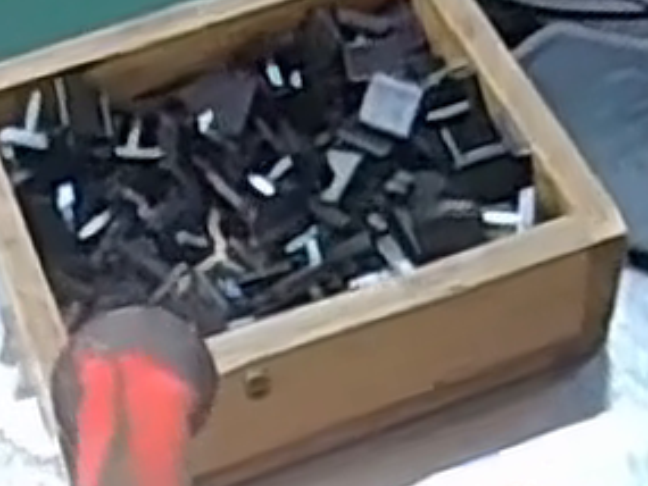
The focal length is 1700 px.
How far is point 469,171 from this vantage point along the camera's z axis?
535 mm

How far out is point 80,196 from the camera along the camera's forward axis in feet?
1.825

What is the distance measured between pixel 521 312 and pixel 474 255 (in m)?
0.026

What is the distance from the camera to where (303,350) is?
49.6 cm

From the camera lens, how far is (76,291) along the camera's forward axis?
0.543 m

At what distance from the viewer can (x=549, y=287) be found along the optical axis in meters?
0.520

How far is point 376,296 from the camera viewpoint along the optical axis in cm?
50.1

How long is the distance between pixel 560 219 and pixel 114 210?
0.147 m

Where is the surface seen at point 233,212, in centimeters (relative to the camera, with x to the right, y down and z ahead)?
(-3.0, -1.0, 56.6)

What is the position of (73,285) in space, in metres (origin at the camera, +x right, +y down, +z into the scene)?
(-0.080, 0.013, 0.543)

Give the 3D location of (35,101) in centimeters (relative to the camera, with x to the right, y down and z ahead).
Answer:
(-9.5, -4.7, 55.5)

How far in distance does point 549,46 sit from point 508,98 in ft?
0.275

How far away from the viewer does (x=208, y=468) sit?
19.18 inches

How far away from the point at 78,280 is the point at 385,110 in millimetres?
115

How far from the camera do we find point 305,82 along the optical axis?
1.881 ft

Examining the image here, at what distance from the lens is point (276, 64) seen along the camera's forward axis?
1.887 feet
